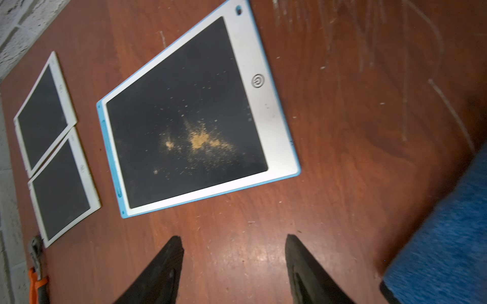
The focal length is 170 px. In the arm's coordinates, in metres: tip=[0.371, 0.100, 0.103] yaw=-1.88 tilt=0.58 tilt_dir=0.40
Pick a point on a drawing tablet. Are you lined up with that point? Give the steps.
Drawing tablet: at (184, 118)
Where the gripper would land: (271, 198)
Gap right in the picture: about -0.111 m
Gap up in the picture: about 0.084 m
Picture right, in the arm's axes = (cos(yaw), sin(yaw)) = (cos(-1.88), sin(-1.88)) = (-0.304, -0.953)
Picture up, in the arm's axes = (-sin(yaw), cos(yaw)) = (0.953, -0.304)
Move = gap right * picture right + gap up * picture up = -0.111 * (-0.304, -0.953) + 0.084 * (0.953, -0.304) = (0.114, 0.080) m
New position = tip + move = (0.371, 0.100) + (0.114, 0.080) = (0.485, 0.180) m
Length of the move = sqrt(0.114^2 + 0.080^2) = 0.139 m
Lined up (within 0.02 m)? 0.139 >= 0.02, so no
